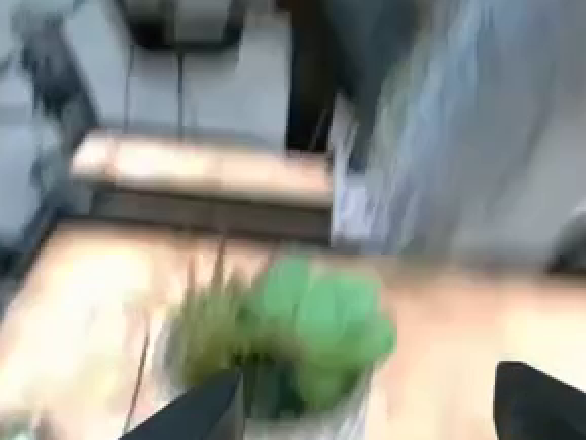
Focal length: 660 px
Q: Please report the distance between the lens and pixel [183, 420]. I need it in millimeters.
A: Around 82 mm
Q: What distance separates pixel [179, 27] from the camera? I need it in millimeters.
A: Around 195 mm
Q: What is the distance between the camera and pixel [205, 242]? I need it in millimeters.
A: Around 676 mm
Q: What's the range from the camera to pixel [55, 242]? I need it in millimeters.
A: Around 655 mm
